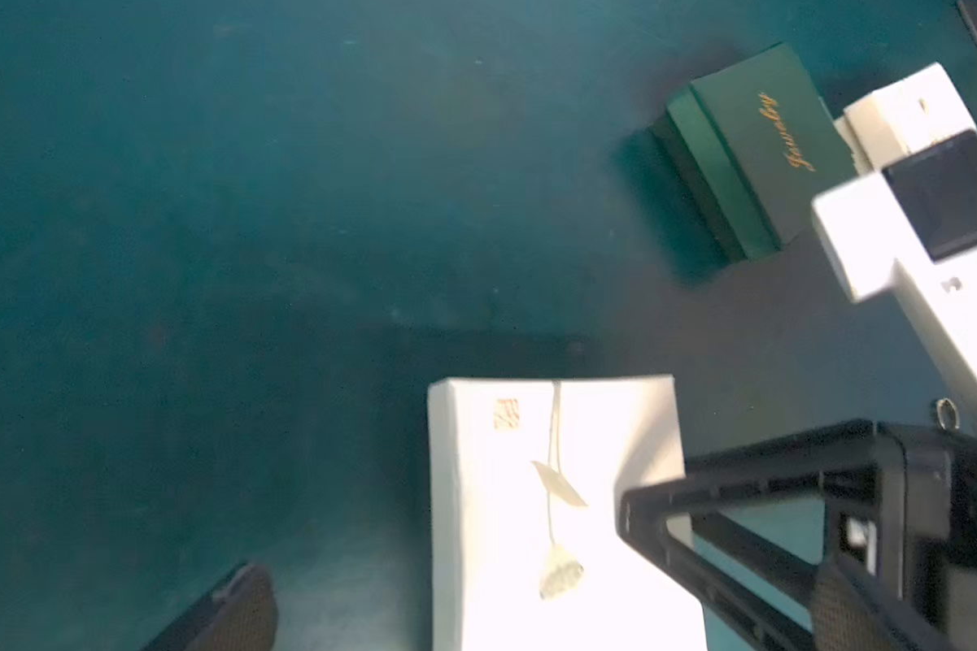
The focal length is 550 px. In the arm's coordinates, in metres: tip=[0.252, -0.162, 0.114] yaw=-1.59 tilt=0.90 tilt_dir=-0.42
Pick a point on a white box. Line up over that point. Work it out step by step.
White box: pixel (521, 650)
Spot straight below the gripper: (423, 510)
Error right in the picture: about 0.028 m
Error up in the picture: about -0.034 m
Picture right, in the arm's axes = (cos(yaw), sin(yaw)) = (cos(-1.59), sin(-1.59)) = (-0.019, -1.000)
Picture up, in the arm's axes = (-sin(yaw), cos(yaw)) = (1.000, -0.019)
Move = error right * picture right + error up * picture up = 0.028 * (-0.019, -1.000) + (-0.034) * (1.000, -0.019) = (-0.035, -0.027) m
New position = tip + move = (0.252, -0.162) + (-0.035, -0.027) = (0.217, -0.189) m
Distance to move = sqrt((-0.035)^2 + (-0.027)^2) = 0.044 m
Lined up before moving (within 0.02 m)? 0.044 >= 0.02, so no
